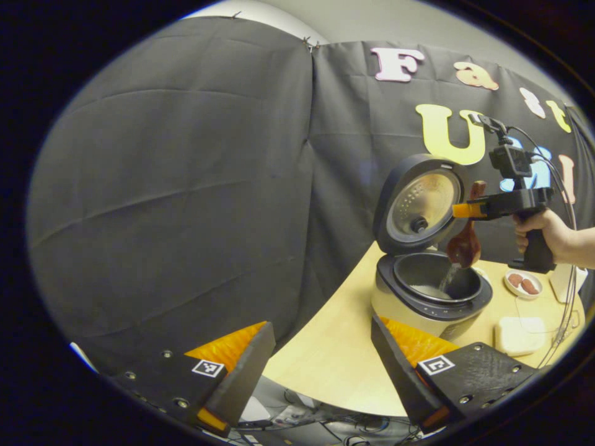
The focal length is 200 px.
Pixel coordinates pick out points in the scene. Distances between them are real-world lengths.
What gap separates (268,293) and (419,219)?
74.6 cm

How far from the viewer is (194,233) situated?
23.86 inches

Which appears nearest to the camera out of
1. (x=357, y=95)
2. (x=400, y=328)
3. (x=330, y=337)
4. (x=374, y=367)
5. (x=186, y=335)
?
(x=400, y=328)

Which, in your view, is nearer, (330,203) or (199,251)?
(199,251)

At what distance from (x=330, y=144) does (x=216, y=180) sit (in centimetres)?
60.2

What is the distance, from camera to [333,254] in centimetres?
112.1

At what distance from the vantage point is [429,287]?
1.437 ft

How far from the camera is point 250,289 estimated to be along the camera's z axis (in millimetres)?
799

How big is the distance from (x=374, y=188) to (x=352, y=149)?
9.77 inches

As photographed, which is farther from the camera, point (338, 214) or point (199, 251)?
point (338, 214)

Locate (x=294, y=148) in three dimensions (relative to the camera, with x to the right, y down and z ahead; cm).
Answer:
(-2.4, -39.8, 87.2)

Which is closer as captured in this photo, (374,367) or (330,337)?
(374,367)

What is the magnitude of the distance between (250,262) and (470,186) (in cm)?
81.4

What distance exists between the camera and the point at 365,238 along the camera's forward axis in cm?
100.3

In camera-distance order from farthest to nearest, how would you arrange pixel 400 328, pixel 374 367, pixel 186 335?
1. pixel 186 335
2. pixel 374 367
3. pixel 400 328

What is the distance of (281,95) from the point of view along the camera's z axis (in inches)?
29.32

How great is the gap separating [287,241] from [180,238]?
0.50 m

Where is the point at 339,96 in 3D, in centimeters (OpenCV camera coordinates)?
(19.3, -75.4, 82.1)

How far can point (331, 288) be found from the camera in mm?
1203

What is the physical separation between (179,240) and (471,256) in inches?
30.89

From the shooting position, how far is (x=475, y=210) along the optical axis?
0.765 ft

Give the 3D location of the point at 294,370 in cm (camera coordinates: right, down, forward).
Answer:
(-2.0, 34.1, 29.9)

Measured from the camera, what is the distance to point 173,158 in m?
0.51
